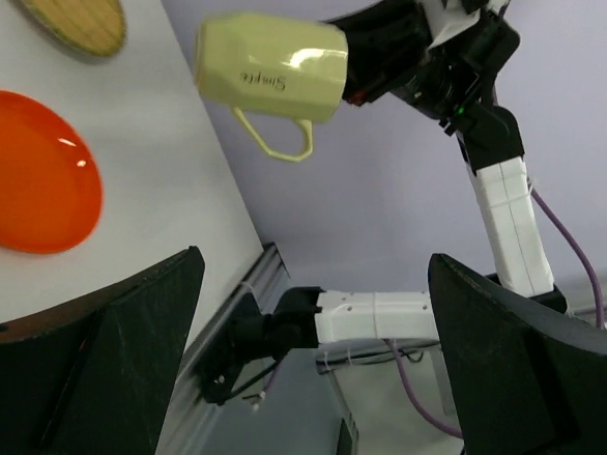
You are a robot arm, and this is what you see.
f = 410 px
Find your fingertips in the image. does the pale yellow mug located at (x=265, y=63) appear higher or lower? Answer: The pale yellow mug located at (x=265, y=63) is higher in the image.
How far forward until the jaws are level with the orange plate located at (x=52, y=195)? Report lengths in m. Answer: I'd say 0.172 meters.
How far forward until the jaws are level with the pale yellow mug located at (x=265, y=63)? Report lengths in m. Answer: I'd say 0.184 meters.
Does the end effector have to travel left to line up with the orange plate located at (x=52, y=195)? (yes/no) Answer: Yes
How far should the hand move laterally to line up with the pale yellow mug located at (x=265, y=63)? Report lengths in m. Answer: My estimate is 0.043 meters left.
